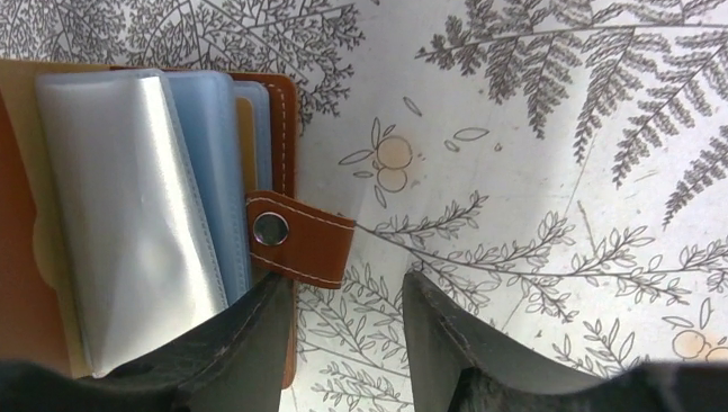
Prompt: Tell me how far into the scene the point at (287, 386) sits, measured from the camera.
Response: Maybe 16.8 cm.

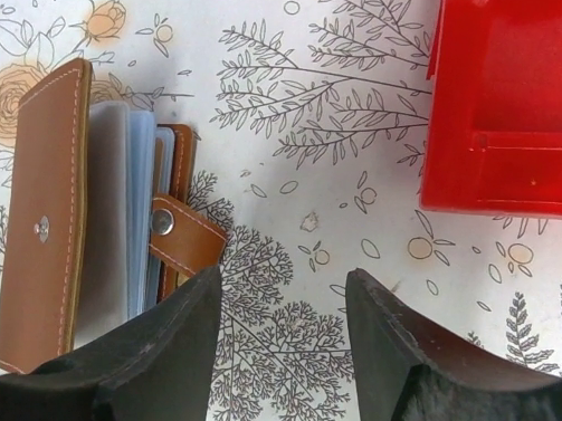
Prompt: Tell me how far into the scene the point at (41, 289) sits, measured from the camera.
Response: Maybe 15.4 cm.

